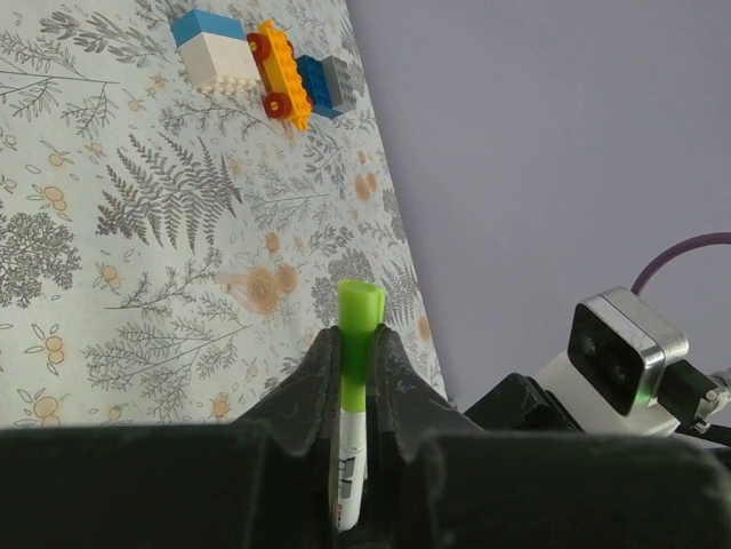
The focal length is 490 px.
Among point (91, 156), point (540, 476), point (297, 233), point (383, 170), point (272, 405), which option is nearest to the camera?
point (540, 476)

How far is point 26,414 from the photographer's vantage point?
271 millimetres

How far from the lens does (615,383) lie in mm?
211

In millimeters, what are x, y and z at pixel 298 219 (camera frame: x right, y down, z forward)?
(-73, -61, 542)

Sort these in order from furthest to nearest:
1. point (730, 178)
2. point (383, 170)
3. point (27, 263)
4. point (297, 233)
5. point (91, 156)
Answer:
point (383, 170)
point (730, 178)
point (297, 233)
point (91, 156)
point (27, 263)

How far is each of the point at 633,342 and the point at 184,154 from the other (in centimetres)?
36.7

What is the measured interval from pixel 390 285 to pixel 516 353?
236 mm

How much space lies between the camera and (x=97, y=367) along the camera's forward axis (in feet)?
1.022

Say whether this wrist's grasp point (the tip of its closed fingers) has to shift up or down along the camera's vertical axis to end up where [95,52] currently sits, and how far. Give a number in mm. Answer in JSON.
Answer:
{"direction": "up", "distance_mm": 185}

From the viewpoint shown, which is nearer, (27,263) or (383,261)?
(27,263)

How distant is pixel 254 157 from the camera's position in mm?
500

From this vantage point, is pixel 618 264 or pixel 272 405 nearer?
pixel 272 405

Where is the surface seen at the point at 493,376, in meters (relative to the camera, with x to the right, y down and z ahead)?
(0.205, 0.163, 0.781)

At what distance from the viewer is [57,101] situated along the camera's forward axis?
1.080 ft

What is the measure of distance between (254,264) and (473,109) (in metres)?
0.460

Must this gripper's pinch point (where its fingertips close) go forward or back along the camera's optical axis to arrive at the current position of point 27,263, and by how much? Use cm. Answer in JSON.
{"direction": "forward", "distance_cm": 14.1}

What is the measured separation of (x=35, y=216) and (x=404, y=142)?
595mm

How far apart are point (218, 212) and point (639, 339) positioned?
1.149 feet

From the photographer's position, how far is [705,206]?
63.1 cm

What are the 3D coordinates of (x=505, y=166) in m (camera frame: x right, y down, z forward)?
(0.210, -0.162, 0.737)

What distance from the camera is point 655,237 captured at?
0.661 metres

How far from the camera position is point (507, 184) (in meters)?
0.738

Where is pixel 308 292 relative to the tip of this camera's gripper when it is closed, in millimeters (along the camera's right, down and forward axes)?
(-59, -1, 379)

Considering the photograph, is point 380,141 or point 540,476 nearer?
point 540,476

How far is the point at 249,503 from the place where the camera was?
1.27 inches

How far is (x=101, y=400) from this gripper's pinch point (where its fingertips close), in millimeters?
238

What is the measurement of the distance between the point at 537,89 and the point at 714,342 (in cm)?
42.2
